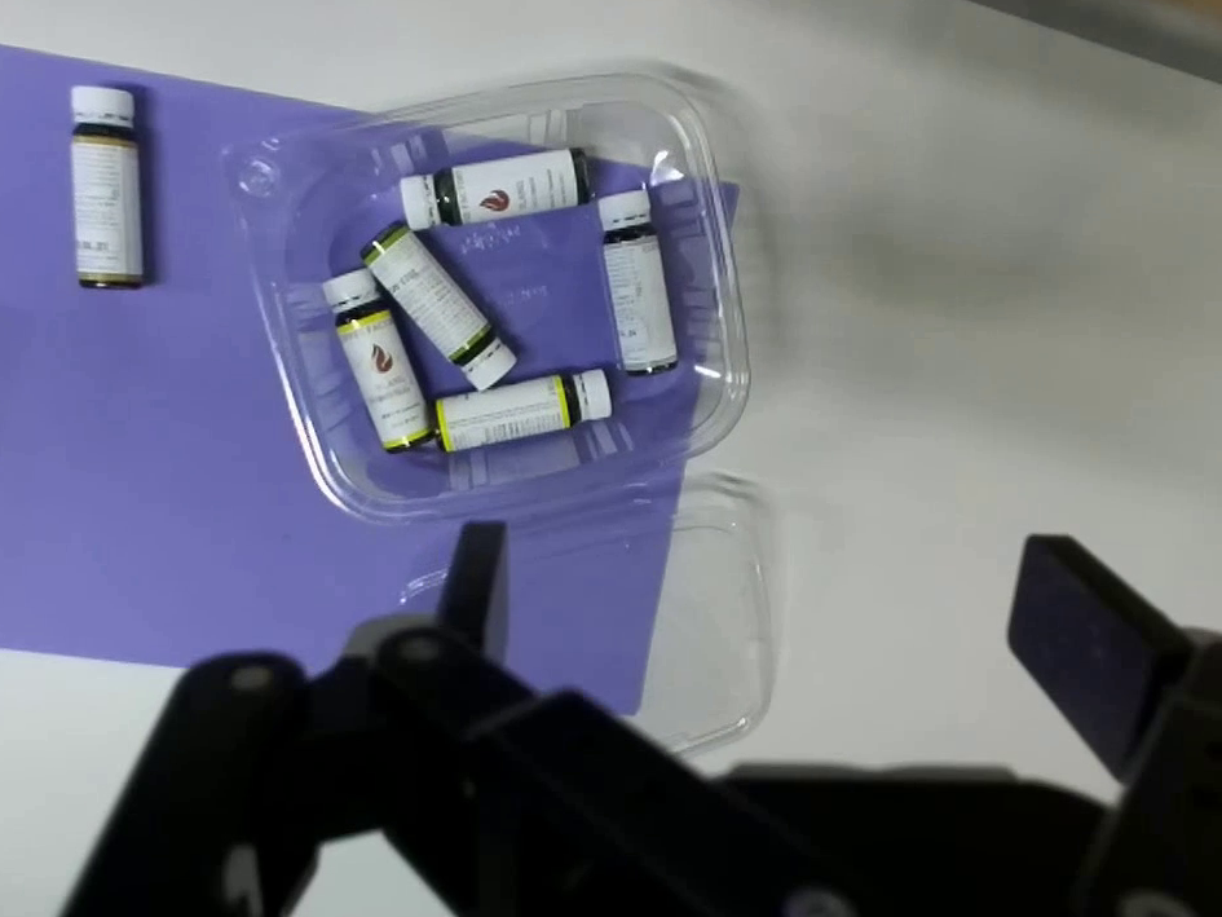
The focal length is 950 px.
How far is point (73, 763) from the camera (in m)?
0.444
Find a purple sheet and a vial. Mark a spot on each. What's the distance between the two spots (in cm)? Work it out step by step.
Purple sheet: at (149, 543), depth ≈ 42.6 cm
Vial: at (413, 278), depth ≈ 40.0 cm
Gap in the image plane ≈ 16.8 cm
Depth gap = 42.6 - 40.0 = 2.6 cm
Total distance = sqrt(gap in the image plane^2 + depth gap^2) = sqrt(16.8^2 + 2.6^2) = 17.0 cm
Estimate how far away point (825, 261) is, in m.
0.442
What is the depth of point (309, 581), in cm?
44.0
